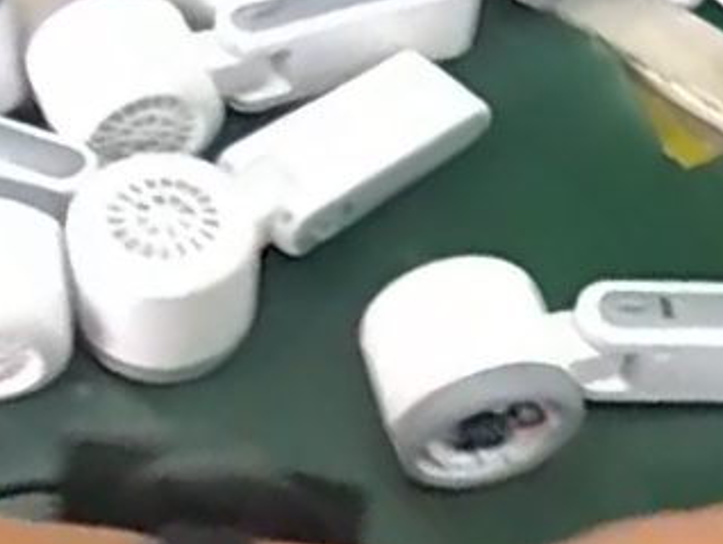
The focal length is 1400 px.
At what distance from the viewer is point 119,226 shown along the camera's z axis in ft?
1.46

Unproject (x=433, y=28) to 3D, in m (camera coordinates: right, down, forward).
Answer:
(0.028, -0.094, 0.541)

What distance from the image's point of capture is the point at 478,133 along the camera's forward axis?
1.727 ft

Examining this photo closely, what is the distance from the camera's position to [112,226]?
1.461 ft

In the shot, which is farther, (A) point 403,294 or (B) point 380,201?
(B) point 380,201

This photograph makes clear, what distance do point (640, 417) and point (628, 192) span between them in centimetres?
9.9

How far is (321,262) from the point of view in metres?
0.50

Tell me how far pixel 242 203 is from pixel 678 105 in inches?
7.46

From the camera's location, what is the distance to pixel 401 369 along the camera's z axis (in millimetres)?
445

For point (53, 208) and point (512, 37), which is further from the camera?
point (512, 37)

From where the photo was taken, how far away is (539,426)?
0.44 meters

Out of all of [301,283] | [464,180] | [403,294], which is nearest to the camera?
[403,294]

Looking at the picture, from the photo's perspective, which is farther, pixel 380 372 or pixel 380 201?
pixel 380 201

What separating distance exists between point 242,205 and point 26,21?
11.1 centimetres

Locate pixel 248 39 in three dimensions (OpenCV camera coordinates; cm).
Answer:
(-4.1, -8.4, 51.1)

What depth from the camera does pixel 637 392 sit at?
17.99 inches

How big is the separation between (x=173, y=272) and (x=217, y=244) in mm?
17

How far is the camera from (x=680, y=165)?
21.03 inches

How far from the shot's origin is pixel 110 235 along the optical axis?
444 millimetres

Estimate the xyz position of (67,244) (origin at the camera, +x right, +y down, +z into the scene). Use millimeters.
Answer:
(-93, -9, 448)

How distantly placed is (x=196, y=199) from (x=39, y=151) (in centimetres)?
7.0

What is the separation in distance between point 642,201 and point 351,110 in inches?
4.54

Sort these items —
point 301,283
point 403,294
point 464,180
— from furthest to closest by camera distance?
point 464,180
point 301,283
point 403,294
